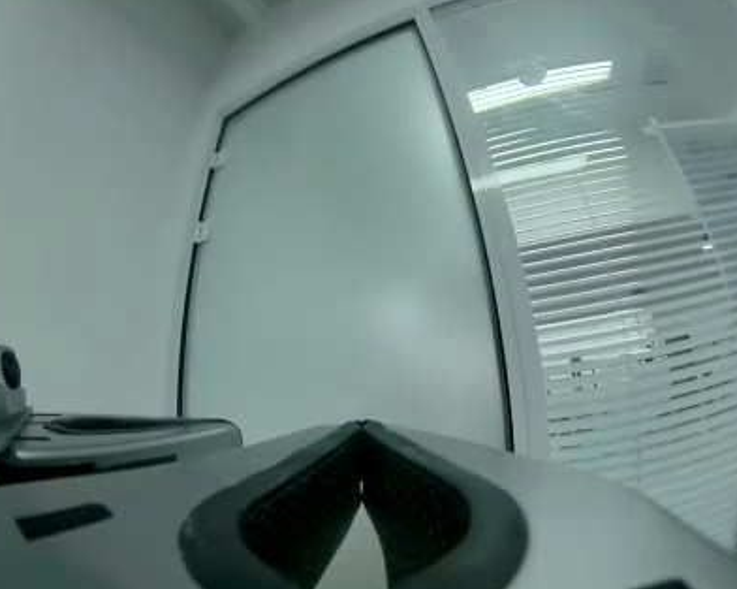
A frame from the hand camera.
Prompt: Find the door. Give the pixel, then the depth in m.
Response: x=350, y=251, 0.62 m

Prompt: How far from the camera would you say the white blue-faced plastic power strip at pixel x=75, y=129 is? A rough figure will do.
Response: Not found

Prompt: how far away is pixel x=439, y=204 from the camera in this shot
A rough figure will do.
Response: 0.56 m

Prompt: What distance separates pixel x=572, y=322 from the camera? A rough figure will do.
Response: 0.41 m

